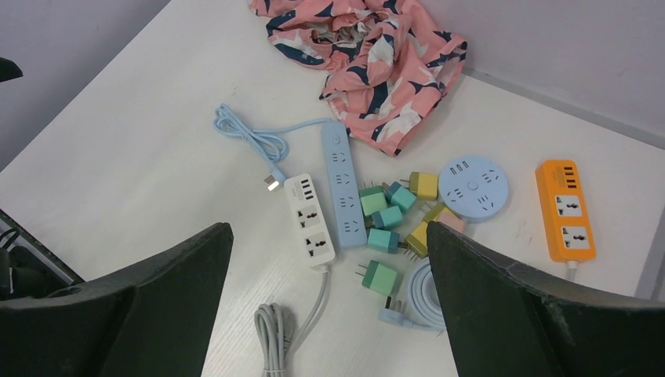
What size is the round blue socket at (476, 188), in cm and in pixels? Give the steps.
Real size ≈ 10.5 cm
Edges: (448, 164), (499, 209)
Size in pixels = √((499 − 448)² + (209 − 164)²) = 68 px
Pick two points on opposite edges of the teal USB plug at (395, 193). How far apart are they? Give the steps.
Real size ≈ 6.1 cm
Edges: (382, 183), (411, 206)
Size in pixels = √((411 − 382)² + (206 − 183)²) = 37 px
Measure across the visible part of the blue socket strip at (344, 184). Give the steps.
Real size ≈ 4.5 cm
Edges: (330, 187), (356, 182)
Size in pixels = √((356 − 330)² + (187 − 182)²) = 26 px
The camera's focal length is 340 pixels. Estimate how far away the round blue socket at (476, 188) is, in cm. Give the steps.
Depth = focal length × real size ÷ size in pixels = 340 × 10.5 ÷ 68 = 52.5 cm
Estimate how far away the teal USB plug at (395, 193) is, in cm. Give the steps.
Depth = focal length × real size ÷ size in pixels = 340 × 6.1 ÷ 37 = 56.1 cm
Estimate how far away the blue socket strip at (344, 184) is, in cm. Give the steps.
Depth = focal length × real size ÷ size in pixels = 340 × 4.5 ÷ 26 = 58.8 cm
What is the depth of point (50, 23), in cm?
69.6
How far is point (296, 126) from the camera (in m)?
0.66
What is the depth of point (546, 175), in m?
0.53
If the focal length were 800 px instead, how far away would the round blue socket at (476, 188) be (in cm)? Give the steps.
Depth = focal length × real size ÷ size in pixels = 800 × 10.5 ÷ 68 = 123.5 cm
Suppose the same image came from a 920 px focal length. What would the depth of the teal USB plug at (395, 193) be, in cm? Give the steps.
Depth = focal length × real size ÷ size in pixels = 920 × 6.1 ÷ 37 = 151.7 cm
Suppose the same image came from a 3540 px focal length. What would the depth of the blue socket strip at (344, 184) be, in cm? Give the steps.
Depth = focal length × real size ÷ size in pixels = 3540 × 4.5 ÷ 26 = 612.7 cm
